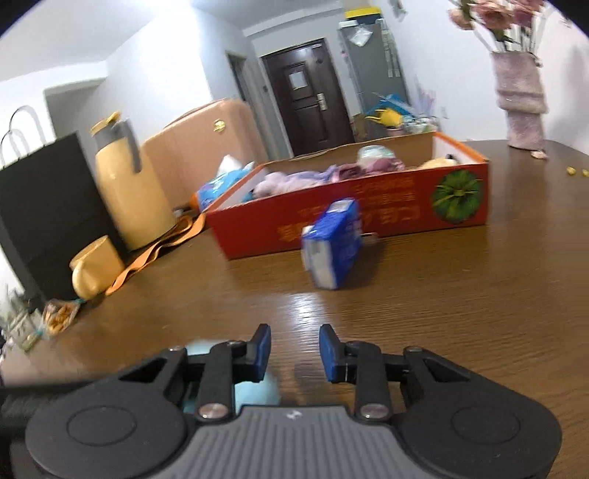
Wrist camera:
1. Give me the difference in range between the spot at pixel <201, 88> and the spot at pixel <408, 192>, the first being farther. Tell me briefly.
Around 81.0 inches deeper.
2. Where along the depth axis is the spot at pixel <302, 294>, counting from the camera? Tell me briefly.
About 9.6 inches.
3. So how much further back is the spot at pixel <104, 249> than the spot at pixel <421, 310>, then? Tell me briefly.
Something like 8.9 inches.
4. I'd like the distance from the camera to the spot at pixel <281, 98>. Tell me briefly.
Close to 162.7 inches.
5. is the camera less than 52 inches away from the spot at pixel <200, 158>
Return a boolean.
True
